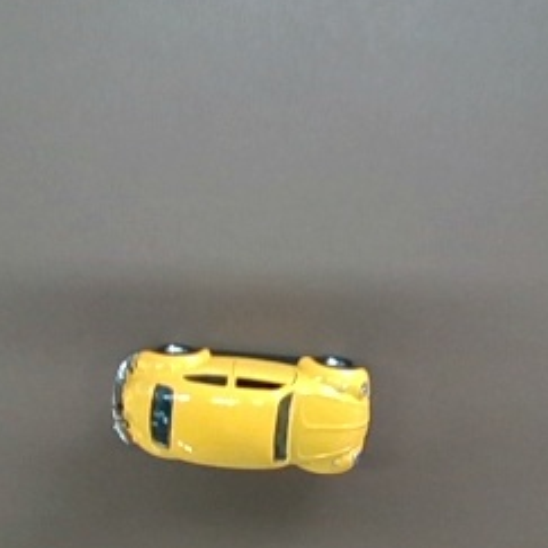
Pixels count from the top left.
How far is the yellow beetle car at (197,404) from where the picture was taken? 0.355 m, roughly.
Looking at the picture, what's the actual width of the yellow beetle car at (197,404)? Just about 0.048 m.
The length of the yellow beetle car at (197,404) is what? I'd say 0.109 m.
